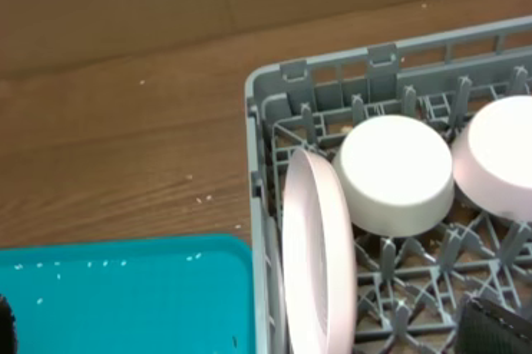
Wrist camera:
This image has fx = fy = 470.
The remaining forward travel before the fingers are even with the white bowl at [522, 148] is 293 mm.
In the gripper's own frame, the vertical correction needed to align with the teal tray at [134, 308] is 294 mm down.
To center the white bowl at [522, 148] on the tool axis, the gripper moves 246 mm to the right and 92 mm down.
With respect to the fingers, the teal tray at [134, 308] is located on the left.
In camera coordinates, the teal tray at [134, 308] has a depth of 504 mm.
